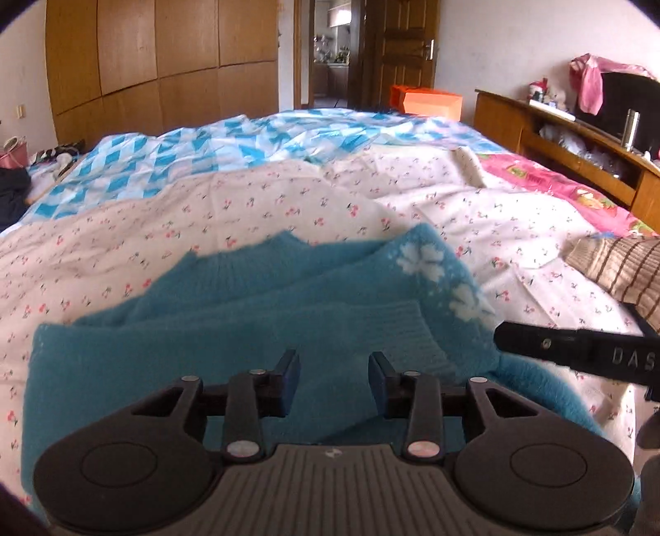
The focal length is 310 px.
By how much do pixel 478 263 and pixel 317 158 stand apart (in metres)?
0.408

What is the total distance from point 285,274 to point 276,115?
2.868 feet

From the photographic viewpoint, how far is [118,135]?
79.1cm

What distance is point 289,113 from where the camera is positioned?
946 mm

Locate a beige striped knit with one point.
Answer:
[619, 264]

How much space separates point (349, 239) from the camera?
0.355 m

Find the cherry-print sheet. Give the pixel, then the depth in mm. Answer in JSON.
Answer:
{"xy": [165, 231], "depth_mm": 341}

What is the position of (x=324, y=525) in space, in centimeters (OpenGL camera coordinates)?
(-0.1, -4.0, -4.0)

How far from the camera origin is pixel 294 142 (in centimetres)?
67.7

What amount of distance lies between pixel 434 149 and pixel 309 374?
618 millimetres

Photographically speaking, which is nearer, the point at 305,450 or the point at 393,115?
the point at 305,450

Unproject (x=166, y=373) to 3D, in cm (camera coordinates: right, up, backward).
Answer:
(-12.2, -6.4, -19.6)

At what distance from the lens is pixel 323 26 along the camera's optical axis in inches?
170.48

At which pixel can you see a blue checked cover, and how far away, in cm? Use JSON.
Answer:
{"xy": [206, 153], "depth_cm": 58.9}

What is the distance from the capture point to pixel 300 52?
6.877ft

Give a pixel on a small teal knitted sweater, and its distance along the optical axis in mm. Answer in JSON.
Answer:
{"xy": [256, 313], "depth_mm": 233}

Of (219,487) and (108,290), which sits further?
(108,290)

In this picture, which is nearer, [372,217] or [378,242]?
[378,242]

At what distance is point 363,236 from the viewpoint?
361mm

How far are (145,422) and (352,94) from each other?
409.5 cm

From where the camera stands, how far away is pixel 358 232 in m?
0.365

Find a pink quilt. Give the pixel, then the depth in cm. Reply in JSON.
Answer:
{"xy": [557, 186], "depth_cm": 52.7}
